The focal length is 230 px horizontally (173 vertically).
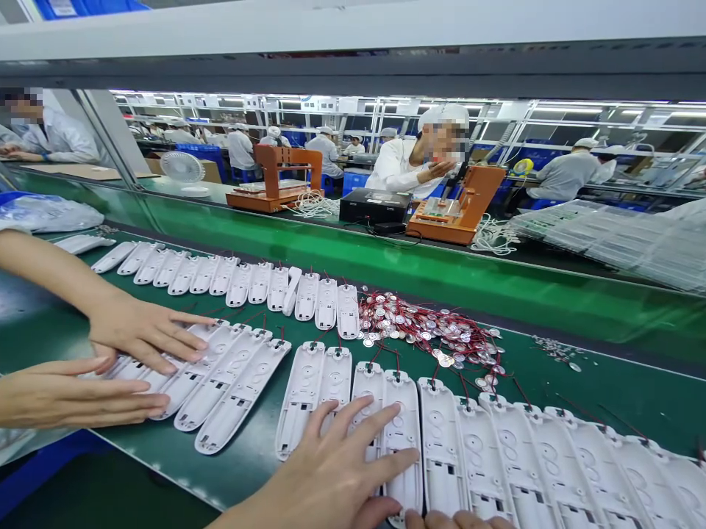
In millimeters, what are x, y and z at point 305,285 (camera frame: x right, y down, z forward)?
(-94, 54, 437)

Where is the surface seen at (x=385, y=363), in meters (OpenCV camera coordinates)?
(0.043, 0.178, 0.310)

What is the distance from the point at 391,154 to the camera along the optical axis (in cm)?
107.3

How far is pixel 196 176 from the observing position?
0.941 metres

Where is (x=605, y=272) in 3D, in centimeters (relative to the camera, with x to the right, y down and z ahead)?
(70.5, 2.9, 65.0)

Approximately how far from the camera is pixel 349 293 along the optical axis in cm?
42.5

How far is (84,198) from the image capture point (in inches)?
72.92

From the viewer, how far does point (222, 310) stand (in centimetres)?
38.1

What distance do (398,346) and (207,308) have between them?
32.5 cm

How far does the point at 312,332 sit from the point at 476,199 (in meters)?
0.643

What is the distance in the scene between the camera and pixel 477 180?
63.0cm

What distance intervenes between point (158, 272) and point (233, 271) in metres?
0.142

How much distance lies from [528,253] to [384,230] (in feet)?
1.488

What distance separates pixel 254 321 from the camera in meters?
0.359

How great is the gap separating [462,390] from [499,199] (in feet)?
14.855

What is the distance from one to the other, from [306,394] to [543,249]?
813 millimetres

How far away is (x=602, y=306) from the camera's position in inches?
26.09

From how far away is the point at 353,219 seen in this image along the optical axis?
0.850 meters
